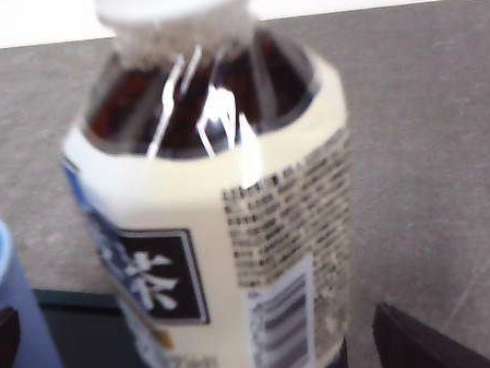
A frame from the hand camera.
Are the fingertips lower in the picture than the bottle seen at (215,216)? yes
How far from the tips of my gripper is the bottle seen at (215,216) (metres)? 0.056
